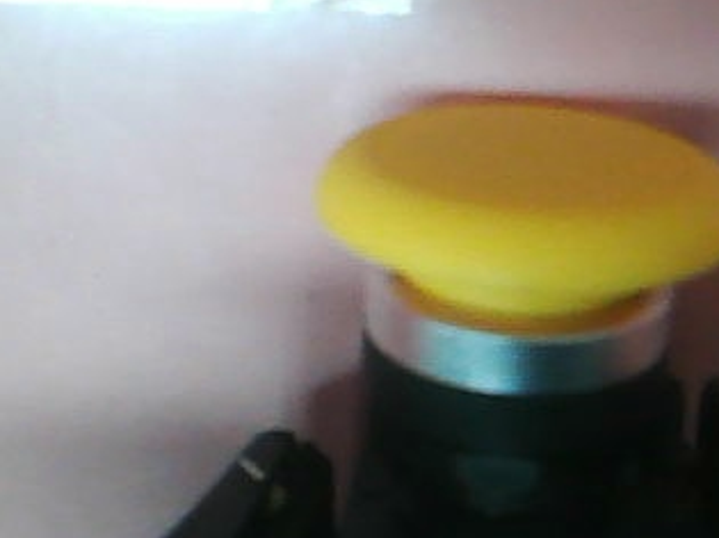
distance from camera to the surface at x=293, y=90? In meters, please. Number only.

0.122

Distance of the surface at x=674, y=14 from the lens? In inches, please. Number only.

4.5

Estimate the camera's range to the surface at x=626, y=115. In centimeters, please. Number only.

11.9

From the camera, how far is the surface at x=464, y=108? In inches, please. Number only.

4.5

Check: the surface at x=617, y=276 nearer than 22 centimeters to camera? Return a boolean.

true

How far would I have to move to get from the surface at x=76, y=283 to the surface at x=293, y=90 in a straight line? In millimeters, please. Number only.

34

